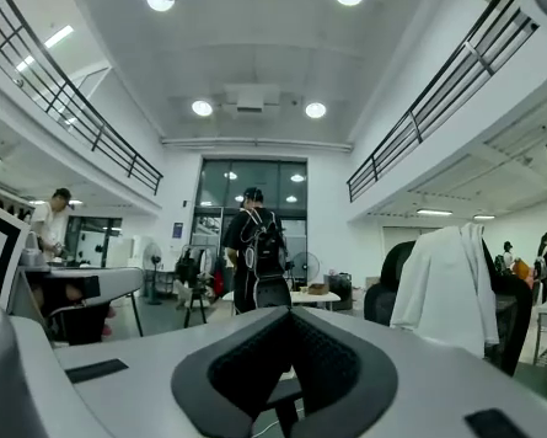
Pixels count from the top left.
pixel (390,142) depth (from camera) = 3.32 m.
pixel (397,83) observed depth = 2.88 m.
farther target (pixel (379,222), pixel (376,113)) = Pixel (379,222).
